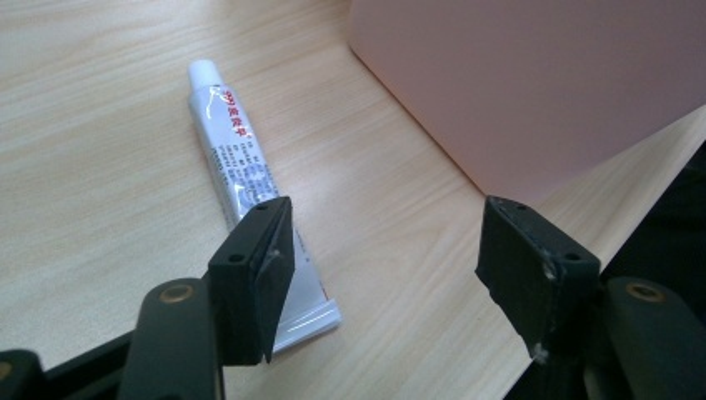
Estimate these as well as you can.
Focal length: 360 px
Input: Is the distance from the camera to the white tube seen at x=240, y=179 smaller than the distance from the camera to pixel x=418, y=270? Reply YES or NO.
Output: YES
Input: Tell me the distance between the camera and pixel x=94, y=290. (Unit: cm)
Output: 13.1 cm
Input: what is distance of pixel x=556, y=59 to the camera
(Unit: cm)
Output: 13.0 cm
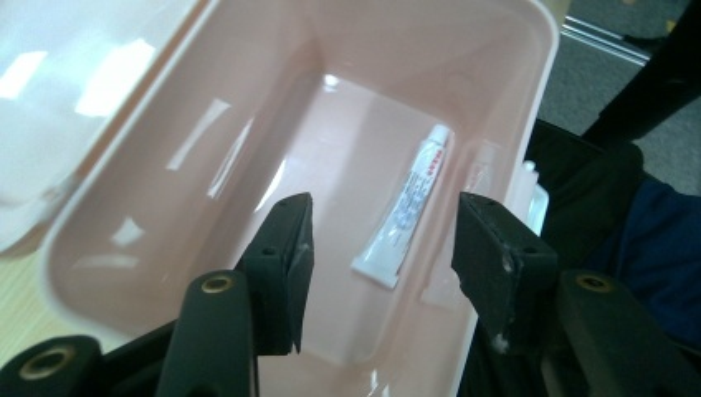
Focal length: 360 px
Input: Is the distance from the camera to the tube seen at x=405, y=205 smaller than the distance from the camera to pixel x=567, y=113? Reply YES or NO.
Output: YES
Input: Tell me the distance between the camera and pixel x=357, y=278. (Unit: cm)
Output: 26.0 cm
Input: what is distance of pixel x=278, y=212 to the camera
(Unit: cm)
Output: 9.2 cm
